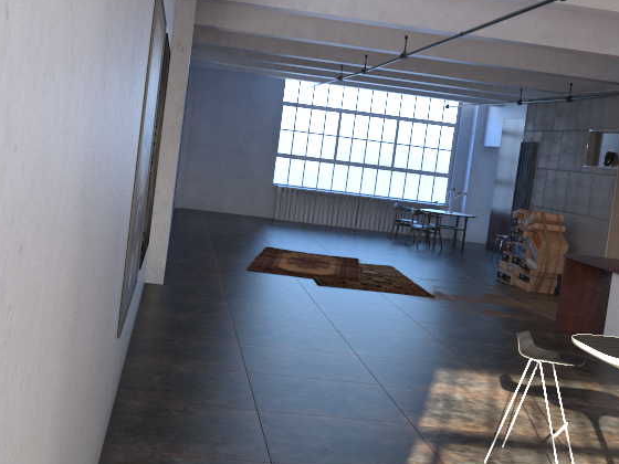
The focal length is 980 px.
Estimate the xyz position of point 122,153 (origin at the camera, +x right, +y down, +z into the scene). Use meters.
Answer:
(-0.80, -0.34, 4.18)

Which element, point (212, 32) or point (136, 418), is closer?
point (136, 418)

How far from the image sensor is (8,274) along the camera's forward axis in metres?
1.54

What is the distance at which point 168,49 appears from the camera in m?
9.97

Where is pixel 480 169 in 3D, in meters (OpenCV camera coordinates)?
(4.39, -1.61, 25.21)

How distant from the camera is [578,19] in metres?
12.1

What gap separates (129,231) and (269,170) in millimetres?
19241

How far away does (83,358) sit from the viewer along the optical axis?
3.34 m

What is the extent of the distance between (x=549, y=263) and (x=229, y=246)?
17.7 ft

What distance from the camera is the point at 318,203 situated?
2494cm

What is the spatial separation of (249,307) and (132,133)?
20.7 ft

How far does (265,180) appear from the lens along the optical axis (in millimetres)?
24924

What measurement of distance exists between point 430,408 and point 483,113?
728 inches

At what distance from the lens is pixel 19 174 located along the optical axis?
5.02ft

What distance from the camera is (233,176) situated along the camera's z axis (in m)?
24.8

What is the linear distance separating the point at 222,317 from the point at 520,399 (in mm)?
3353

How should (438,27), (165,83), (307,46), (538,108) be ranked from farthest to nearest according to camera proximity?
(538,108)
(307,46)
(438,27)
(165,83)

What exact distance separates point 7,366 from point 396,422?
5.52 m

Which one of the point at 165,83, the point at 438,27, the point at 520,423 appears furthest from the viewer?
the point at 438,27

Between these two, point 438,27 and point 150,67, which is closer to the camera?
point 150,67

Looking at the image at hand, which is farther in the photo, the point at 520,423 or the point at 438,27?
the point at 438,27

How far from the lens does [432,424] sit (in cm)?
700

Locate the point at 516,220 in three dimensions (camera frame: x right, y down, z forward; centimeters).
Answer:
(360, -20, 1706)
